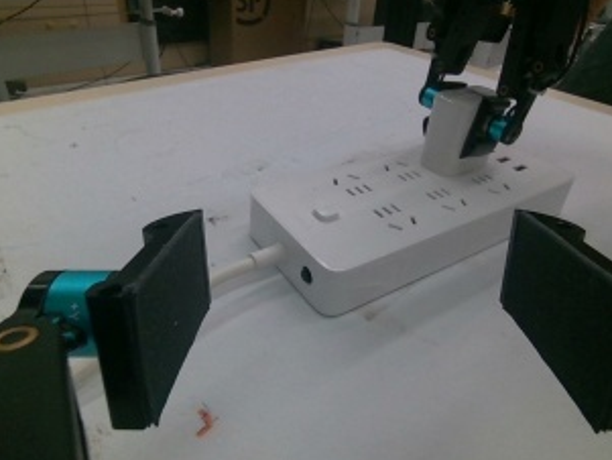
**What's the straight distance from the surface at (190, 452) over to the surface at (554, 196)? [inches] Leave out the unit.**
10.6

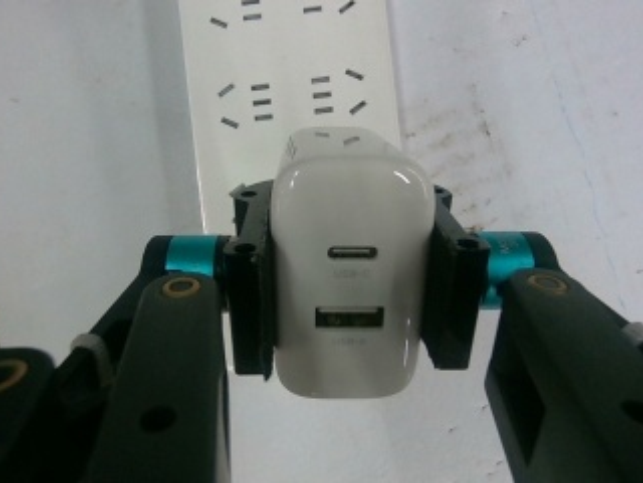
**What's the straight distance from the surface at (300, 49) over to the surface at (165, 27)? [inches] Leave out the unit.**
3.0

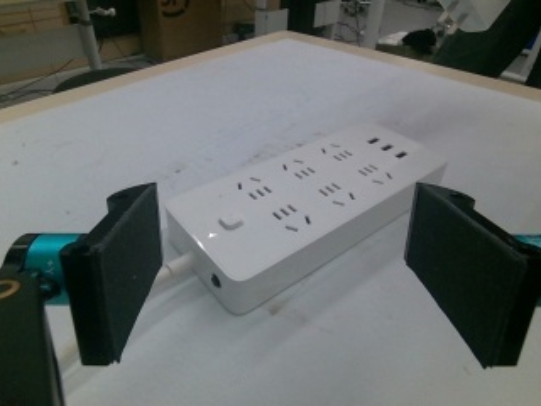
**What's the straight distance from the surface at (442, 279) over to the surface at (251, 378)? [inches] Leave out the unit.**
4.8

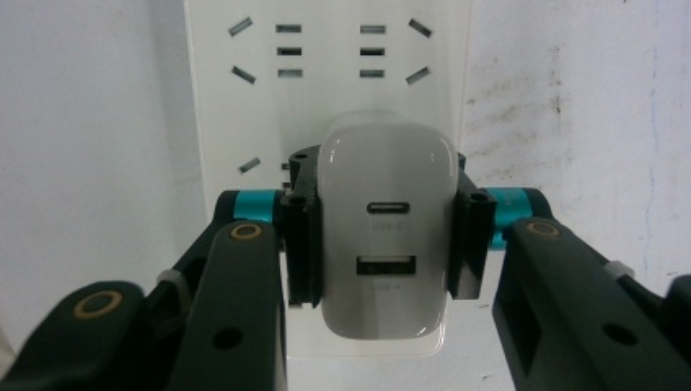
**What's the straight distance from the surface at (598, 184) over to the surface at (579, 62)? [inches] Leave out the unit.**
2.1

